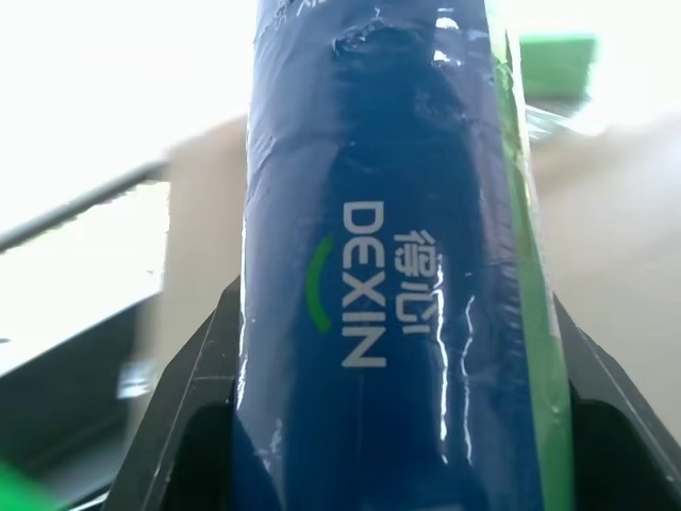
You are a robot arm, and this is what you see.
### What depth would a depth sensor at the camera report for the point at (x=476, y=133)?
[a] 119 mm
[b] 61 mm
b

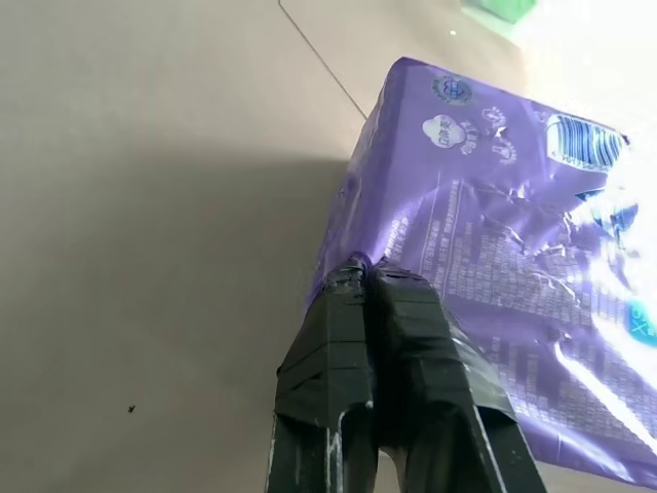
### What depth would a depth sensor at the camera report for the point at (x=352, y=352)?
[a] 24 mm
[b] 38 mm
[c] 61 mm
c

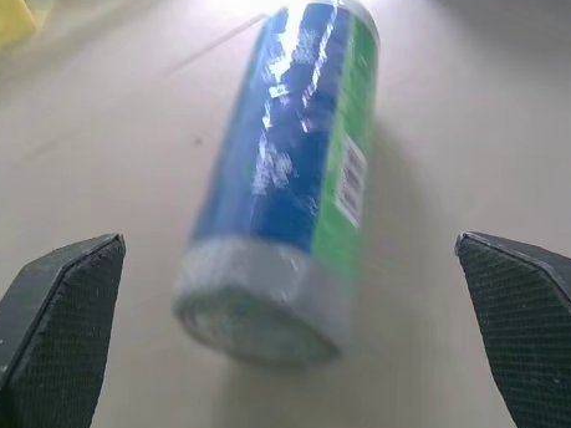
### What depth would a depth sensor at the camera report for the point at (x=212, y=266)?
[a] 175 mm
[b] 82 mm
[c] 120 mm
[d] 257 mm
c

